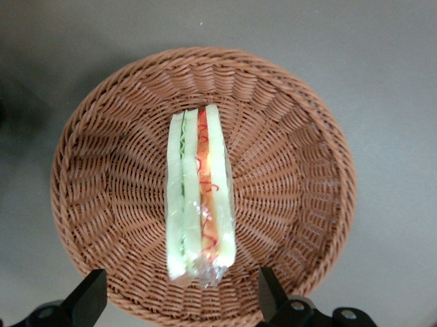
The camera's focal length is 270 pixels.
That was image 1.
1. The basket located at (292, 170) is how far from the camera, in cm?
From the lens, the basket located at (292, 170) is about 29.2 cm away.
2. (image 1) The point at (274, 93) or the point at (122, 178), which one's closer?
Weighing the point at (122, 178) against the point at (274, 93) for camera distance, the nearer is the point at (274, 93).
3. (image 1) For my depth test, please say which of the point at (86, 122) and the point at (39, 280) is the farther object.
Of the pair the point at (86, 122) and the point at (39, 280), the one farther out is the point at (39, 280).
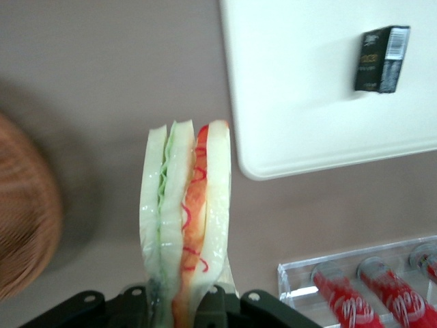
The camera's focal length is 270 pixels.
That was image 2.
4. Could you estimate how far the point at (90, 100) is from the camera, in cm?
Seen from the camera, the point at (90, 100) lies at a depth of 33.2 cm.
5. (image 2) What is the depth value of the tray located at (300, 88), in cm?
The tray located at (300, 88) is at a depth of 35.6 cm.
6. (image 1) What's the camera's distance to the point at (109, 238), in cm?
The point at (109, 238) has a depth from the camera of 29.5 cm.
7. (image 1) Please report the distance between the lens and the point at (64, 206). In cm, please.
The point at (64, 206) has a depth from the camera of 25.3 cm.
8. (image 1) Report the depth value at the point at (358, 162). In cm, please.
The camera sees the point at (358, 162) at a depth of 30.5 cm.
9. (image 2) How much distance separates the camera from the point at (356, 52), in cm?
The point at (356, 52) lies at roughly 35.1 cm from the camera.
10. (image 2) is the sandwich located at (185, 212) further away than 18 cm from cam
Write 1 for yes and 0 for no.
0
